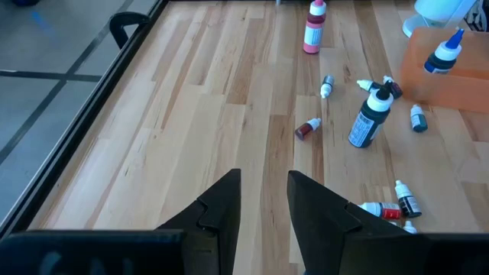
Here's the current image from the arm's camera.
**Suppose something hits the blue-capped bottle near 445,55 on the side next to the pink bottle near 313,31. Does the blue-capped bottle near 445,55 move left or right in the image? Format: JSON**
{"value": "right"}

**Numbering the items starting from the image's left edge, which gets number 1, the pink bottle near 313,31 or the blue-capped bottle near 445,55? Format: JSON**
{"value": "the pink bottle"}

